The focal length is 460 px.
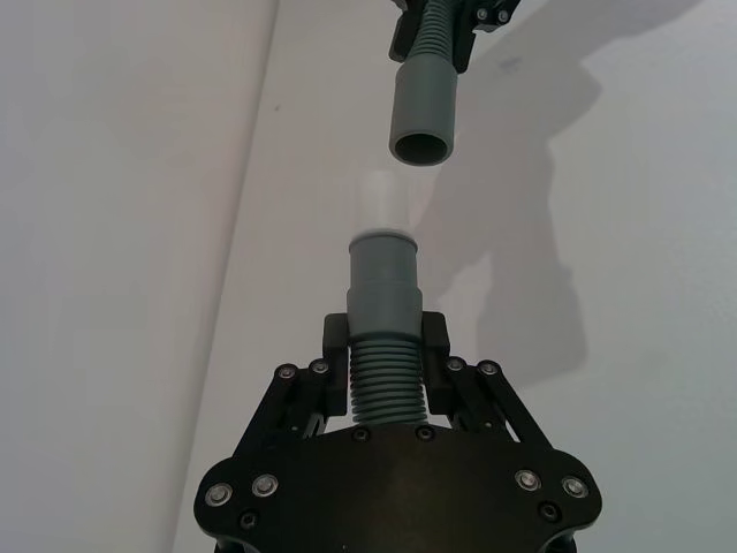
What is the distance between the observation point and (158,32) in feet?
1.391

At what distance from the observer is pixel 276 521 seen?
0.313 feet

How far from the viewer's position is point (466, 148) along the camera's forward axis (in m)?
0.358

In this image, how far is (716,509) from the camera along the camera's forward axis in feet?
0.588

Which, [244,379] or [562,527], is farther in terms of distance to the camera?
[244,379]

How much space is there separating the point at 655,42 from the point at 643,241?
175mm

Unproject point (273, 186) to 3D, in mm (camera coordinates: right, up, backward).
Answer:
(-91, 90, -441)

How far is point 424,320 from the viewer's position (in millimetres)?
165

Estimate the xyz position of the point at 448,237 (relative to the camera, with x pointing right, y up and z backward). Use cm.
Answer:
(5.6, 2.8, -31.6)

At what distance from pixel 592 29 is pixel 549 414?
313mm

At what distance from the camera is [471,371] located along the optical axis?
0.496 ft

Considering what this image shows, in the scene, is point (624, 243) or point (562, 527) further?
point (624, 243)

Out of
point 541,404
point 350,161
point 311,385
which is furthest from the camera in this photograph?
point 350,161

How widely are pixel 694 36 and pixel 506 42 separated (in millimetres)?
143

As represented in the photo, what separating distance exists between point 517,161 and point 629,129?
0.074m

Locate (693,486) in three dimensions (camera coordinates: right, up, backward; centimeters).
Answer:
(13.5, -8.6, -18.6)

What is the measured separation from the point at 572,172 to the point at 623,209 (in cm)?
4.6

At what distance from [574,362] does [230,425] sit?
0.214 metres

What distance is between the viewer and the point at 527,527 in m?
0.095

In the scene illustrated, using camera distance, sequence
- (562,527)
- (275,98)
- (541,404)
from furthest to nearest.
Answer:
(275,98)
(541,404)
(562,527)

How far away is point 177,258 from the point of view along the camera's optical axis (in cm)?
38.7

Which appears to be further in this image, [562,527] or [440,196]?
[440,196]

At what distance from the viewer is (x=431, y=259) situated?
0.310 m
